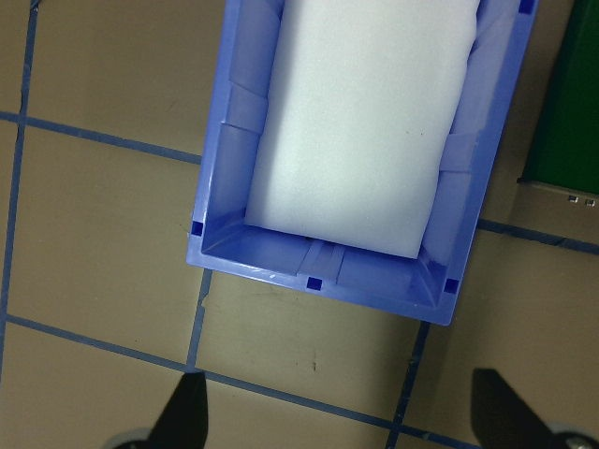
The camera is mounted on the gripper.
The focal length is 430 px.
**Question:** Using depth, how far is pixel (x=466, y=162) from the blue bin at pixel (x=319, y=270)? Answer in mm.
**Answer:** around 134 mm

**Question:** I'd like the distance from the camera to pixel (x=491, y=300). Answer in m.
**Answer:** around 0.44 m

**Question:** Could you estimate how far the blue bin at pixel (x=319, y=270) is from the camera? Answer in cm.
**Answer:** around 34 cm

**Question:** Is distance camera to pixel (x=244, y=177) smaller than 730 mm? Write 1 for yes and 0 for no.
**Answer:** 1

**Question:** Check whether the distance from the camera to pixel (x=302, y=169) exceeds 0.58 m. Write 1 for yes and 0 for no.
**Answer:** 0

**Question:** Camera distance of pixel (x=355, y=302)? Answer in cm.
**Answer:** around 32 cm

